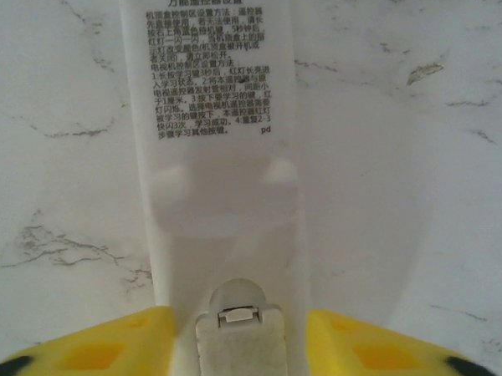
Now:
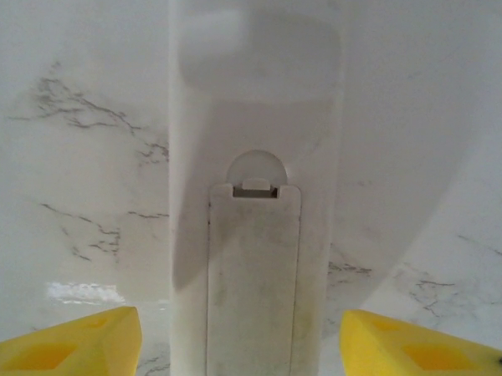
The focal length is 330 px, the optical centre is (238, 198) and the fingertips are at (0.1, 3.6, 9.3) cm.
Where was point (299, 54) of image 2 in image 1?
[259, 189]
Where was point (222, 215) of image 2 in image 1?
[211, 348]
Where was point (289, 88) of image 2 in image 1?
[255, 220]
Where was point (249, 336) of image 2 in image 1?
out of view
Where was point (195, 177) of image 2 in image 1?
[180, 313]
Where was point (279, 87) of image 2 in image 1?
[245, 220]
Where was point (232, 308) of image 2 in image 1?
out of view
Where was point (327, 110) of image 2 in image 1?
[291, 233]
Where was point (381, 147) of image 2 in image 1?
[347, 239]
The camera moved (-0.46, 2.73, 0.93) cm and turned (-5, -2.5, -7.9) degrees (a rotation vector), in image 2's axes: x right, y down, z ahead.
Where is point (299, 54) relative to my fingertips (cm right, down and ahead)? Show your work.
In image 1: (259, 189)
Lens distortion: small
With the camera's turn undone = (259, 189) rotated by (5, 2.5, 7.9) degrees = (277, 164)
Disparity in y = 164 - 54 = 110 px
Pixels from centre = 164 - 198 = -34 px
Depth = (focal length * move down - pixels from centre * move ahead) / disparity = (330 * 2.73 - (-34) * 0.93) / 110 = (900.9 - (-31.62)) / 110 = 932.52 / 110 = 8.5 cm
Right of the camera = (x - centre x) * depth / focal length = (299 - 238) * 8.5 / 330 = 1.6 cm
Down from the camera = (y - centre y) * depth / focal length = (54 - 198) * 8.5 / 330 = -3.7 cm
Offset = (right, down, depth) - fingertips = (1.6, -3.7, 8.5) - (0.1, 3.6, 9.3) = (1.5, -7.3, -0.8) cm
Between the fingers? no
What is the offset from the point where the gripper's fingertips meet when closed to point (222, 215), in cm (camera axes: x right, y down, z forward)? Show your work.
In image 1: (211, 348)
Lens distortion: small
With the camera's turn undone = (211, 348) rotated by (5, 2.5, 7.9) degrees = (208, 310)
Disparity in y = 310 - 215 = 95 px
Pixels from centre = 310 - 198 = 112 px
Depth = (focal length * move down - pixels from centre * move ahead) / disparity = (330 * 2.73 - 112 * 0.93) / 95 = (900.9 - 104.16) / 95 = 796.74 / 95 = 8.4 cm
Right of the camera = (x - centre x) * depth / focal length = (222 - 238) * 8.4 / 330 = -0.4 cm
Down from the camera = (y - centre y) * depth / focal length = (215 - 198) * 8.4 / 330 = 0.4 cm
Offset = (right, down, depth) - fingertips = (-0.4, 0.4, 8.4) - (0.1, 3.6, 9.3) = (-0.5, -3.2, -0.9) cm
Between the fingers? no
